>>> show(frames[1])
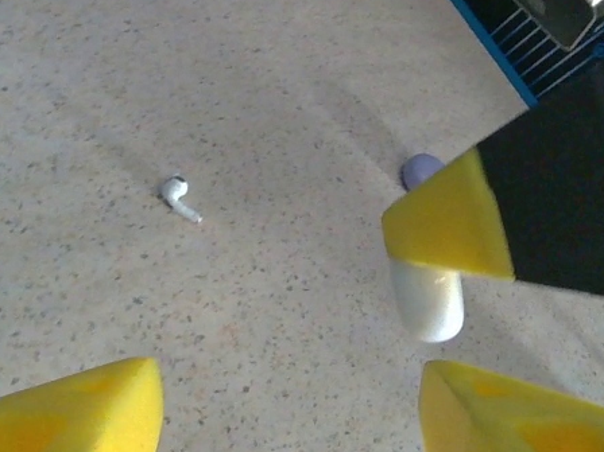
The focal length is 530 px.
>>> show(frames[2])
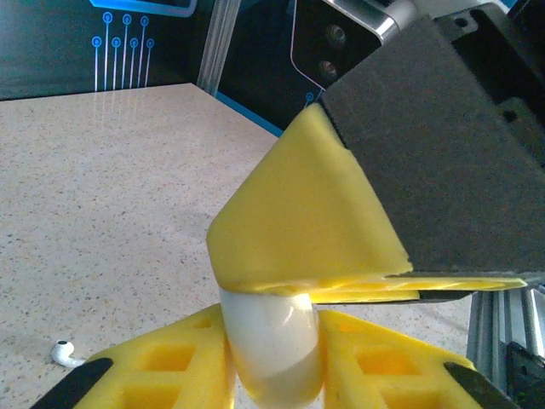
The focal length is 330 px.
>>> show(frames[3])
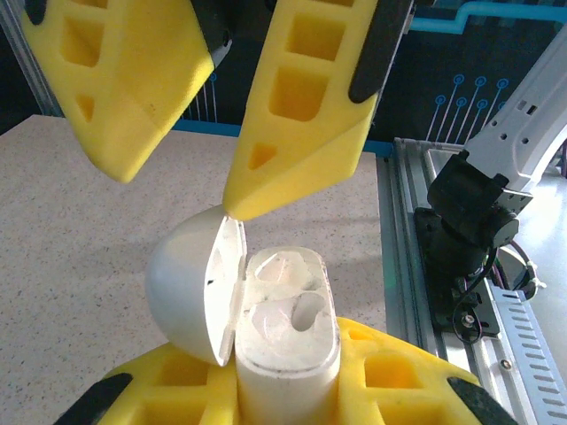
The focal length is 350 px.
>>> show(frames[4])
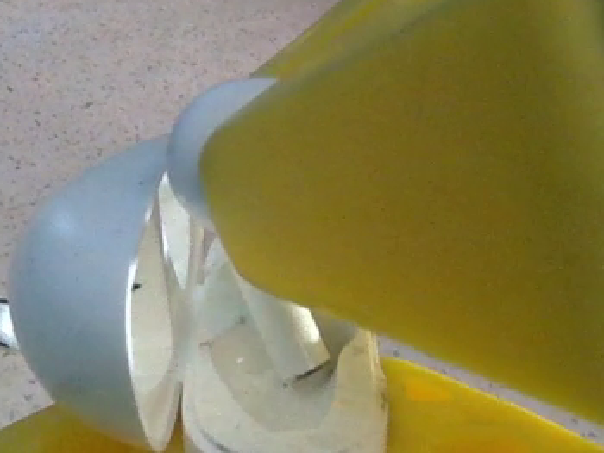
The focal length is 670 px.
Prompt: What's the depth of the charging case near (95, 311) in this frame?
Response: 5.7 cm

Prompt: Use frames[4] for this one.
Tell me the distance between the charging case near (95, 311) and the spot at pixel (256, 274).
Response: 1.4 cm

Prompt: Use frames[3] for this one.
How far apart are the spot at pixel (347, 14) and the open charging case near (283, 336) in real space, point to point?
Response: 6.2 cm

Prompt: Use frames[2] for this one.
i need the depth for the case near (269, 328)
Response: 6.3 cm

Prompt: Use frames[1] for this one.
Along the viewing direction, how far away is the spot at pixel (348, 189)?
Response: 40.6 cm

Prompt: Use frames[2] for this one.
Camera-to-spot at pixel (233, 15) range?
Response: 71.6 cm

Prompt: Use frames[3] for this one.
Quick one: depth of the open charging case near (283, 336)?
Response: 6.3 cm

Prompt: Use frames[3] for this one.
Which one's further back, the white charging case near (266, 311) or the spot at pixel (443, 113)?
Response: the spot at pixel (443, 113)

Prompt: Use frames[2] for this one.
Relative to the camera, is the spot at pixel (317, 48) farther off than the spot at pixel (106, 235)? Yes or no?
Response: no

